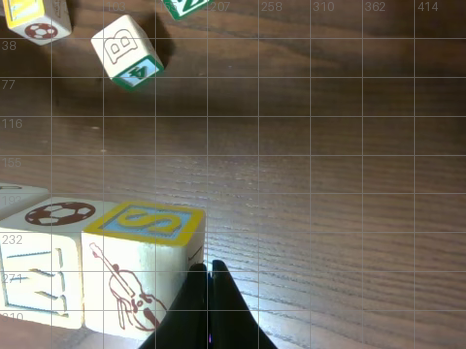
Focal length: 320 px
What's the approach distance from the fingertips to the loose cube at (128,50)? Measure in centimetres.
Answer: 12.9 cm along the approach axis.
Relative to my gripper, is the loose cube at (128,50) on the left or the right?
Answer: Left, I think.
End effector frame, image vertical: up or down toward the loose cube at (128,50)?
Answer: Move the hand up.
